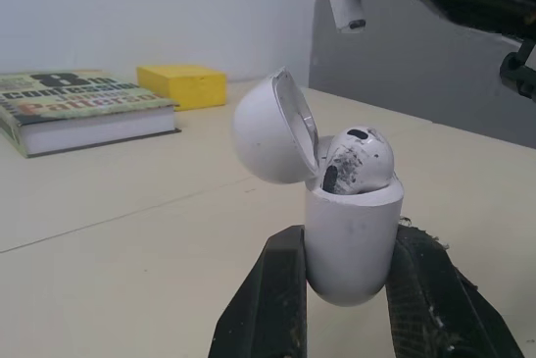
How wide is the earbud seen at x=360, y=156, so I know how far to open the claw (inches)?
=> about 0.5 in
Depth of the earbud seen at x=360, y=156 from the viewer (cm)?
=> about 7.5 cm
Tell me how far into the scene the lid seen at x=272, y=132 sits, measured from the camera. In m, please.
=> about 0.073 m
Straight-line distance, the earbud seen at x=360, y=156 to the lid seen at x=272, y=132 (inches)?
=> about 0.7 in
